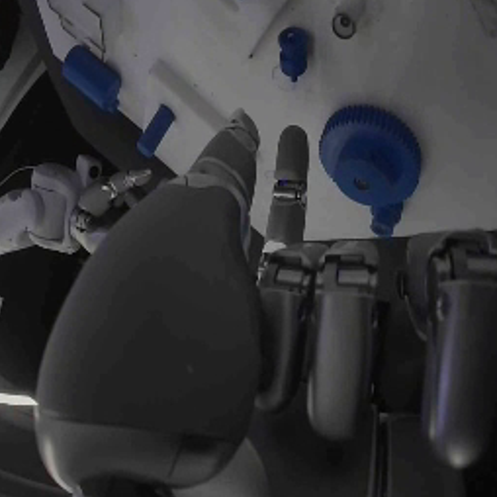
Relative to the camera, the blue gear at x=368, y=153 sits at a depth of thirteen centimetres.
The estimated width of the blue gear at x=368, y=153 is six centimetres.
